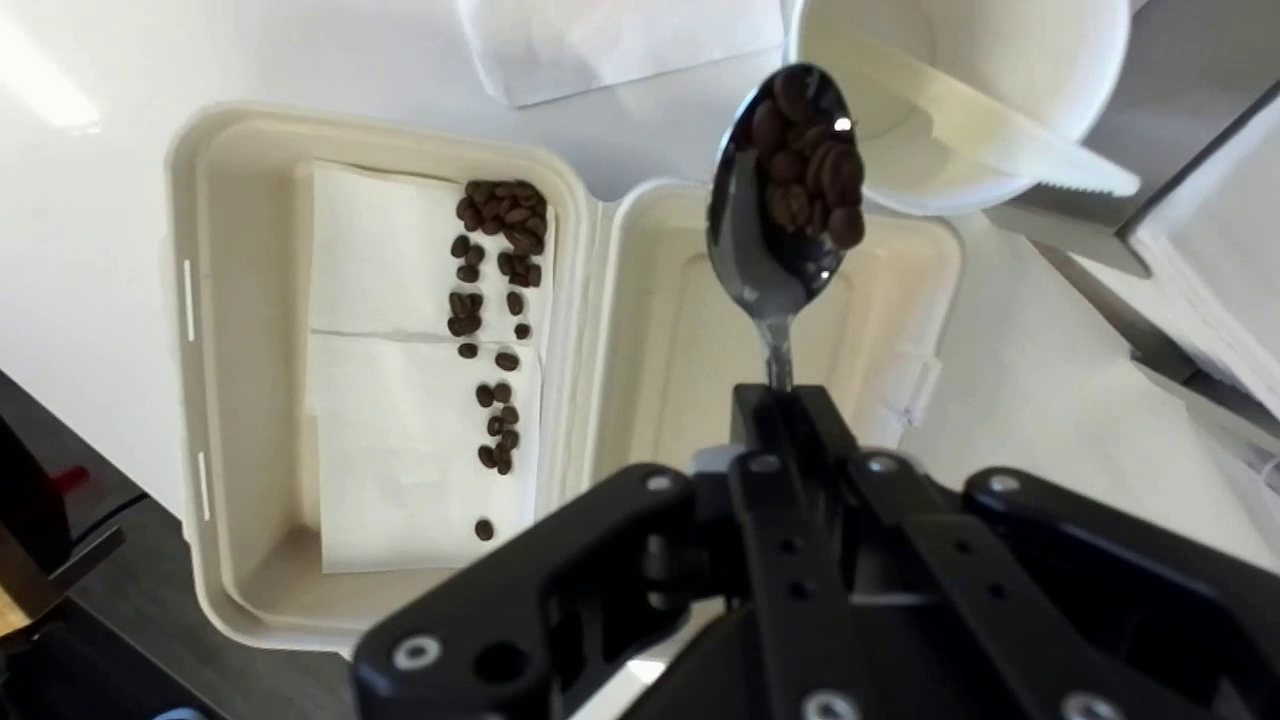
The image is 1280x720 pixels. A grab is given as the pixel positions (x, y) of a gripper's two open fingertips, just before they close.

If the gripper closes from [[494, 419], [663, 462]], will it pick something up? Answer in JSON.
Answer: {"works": true}

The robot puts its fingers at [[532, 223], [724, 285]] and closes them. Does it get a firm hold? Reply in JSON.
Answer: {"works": false, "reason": "off_balance"}

